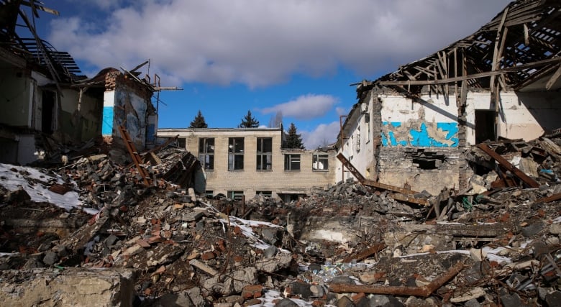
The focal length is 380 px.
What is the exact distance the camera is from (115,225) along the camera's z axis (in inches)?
352

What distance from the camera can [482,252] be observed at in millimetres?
7441

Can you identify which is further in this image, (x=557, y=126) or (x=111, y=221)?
(x=557, y=126)

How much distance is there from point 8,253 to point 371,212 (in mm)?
10494

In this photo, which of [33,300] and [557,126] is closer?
[33,300]

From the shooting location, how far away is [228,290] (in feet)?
22.0

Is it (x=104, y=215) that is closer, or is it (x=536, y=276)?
(x=536, y=276)

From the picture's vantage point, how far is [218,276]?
7023mm

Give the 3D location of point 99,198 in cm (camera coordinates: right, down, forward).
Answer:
(-553, 139, 1152)

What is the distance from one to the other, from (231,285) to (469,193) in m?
9.07

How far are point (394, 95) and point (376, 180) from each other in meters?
3.72

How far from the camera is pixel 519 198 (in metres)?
10.8

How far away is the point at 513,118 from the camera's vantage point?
1622 cm

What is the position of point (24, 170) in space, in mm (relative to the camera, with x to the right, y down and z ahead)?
(-8126, 547, 11938)

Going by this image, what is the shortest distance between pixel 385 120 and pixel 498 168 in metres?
4.60

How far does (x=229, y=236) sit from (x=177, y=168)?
10567 millimetres

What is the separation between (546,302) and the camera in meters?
5.52

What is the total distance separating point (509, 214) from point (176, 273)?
8.30m

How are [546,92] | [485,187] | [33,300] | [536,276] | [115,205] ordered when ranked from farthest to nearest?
[546,92]
[485,187]
[115,205]
[536,276]
[33,300]

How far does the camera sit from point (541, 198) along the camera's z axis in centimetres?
1005

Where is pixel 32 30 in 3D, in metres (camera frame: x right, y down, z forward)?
(-10.81, -5.37, 16.44)

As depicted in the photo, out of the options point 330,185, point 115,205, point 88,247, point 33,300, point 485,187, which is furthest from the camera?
point 330,185

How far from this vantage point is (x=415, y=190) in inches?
614
